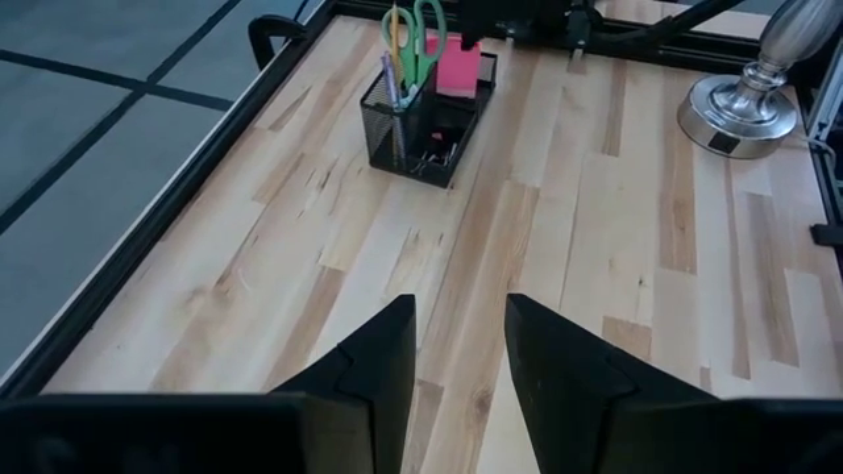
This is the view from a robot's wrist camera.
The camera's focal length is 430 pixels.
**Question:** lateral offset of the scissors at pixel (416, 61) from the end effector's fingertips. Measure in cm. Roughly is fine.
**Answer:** 2 cm left

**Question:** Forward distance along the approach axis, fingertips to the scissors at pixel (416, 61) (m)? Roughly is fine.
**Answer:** about 0.43 m

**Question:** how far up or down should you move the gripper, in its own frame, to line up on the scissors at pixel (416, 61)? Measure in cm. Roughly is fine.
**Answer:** 8 cm up

